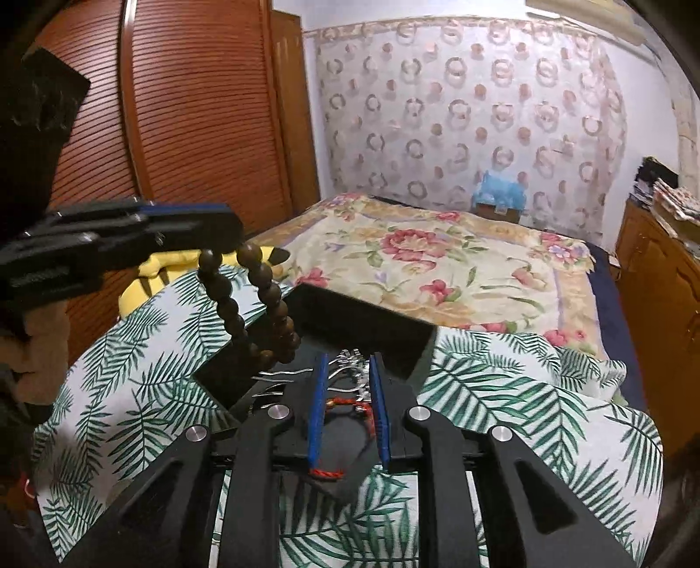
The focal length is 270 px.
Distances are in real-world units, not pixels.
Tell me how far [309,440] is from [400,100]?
207.4cm

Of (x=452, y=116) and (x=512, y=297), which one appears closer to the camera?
(x=512, y=297)

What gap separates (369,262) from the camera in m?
0.92

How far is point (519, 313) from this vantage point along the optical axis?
63.5cm

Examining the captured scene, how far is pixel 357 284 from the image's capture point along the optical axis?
2.645 ft

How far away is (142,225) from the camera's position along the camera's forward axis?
7.8 centimetres

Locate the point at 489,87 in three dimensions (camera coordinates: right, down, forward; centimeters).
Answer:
(91.1, -134.4, 117.5)

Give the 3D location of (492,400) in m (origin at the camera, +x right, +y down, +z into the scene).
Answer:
(0.113, 0.083, 0.180)

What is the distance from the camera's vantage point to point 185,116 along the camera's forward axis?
27.45 inches

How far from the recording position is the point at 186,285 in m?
0.38

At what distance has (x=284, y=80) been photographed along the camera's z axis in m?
1.01

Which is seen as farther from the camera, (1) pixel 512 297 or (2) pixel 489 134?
(2) pixel 489 134

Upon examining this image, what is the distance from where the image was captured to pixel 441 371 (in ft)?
0.69

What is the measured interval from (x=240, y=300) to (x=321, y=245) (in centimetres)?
73.4

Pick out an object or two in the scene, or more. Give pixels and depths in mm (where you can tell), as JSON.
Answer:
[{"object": "black jewelry tray", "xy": [350, 323], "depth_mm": 222}, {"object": "floral blanket", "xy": [437, 261], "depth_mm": 896}, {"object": "palm-leaf cloth", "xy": [131, 393], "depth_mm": 211}, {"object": "bracelet", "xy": [258, 301]}, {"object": "slatted wardrobe", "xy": [197, 109], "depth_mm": 724}, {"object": "red cord", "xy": [343, 402]}]

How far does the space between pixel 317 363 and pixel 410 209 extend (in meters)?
1.31

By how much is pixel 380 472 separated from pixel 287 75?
2298 mm

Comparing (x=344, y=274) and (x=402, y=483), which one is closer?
(x=402, y=483)
